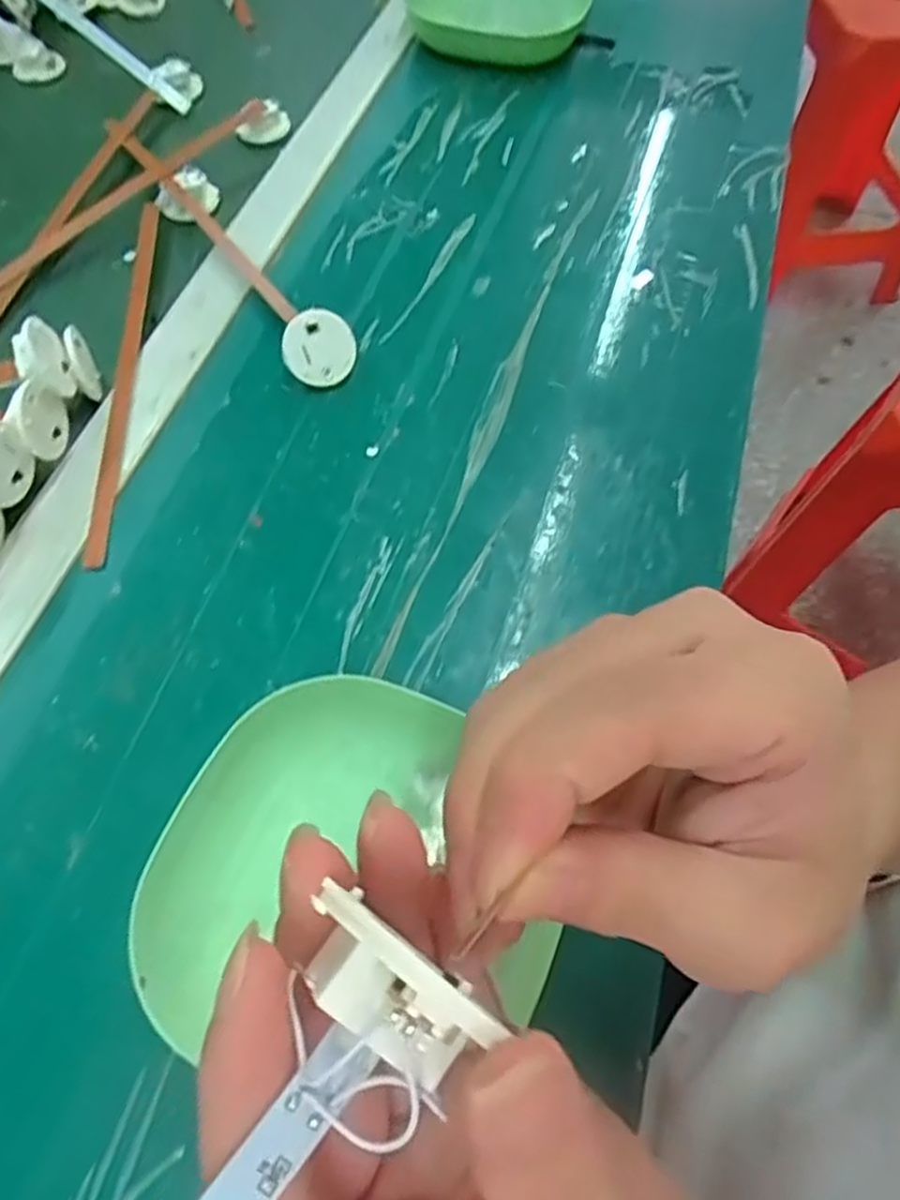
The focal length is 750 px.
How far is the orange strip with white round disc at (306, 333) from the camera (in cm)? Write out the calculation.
Edges: (130, 134), (320, 390)
Actual size ≈ 19.6 cm
Size in pixels = √((320 - 130)² + (390 - 134)²) = 319 px
Distance from the camera = focal length × actual size / size in pixels = 750 × 19.6 / 319 = 46.1 cm
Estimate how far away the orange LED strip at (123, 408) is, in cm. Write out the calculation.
Edges: (155, 206), (93, 569)
Actual size ≈ 20.8 cm
Size in pixels = √((155 - 93)² + (569 - 206)²) = 368 px
Distance from the camera = focal length × actual size / size in pixels = 750 × 20.8 / 368 = 42.4 cm
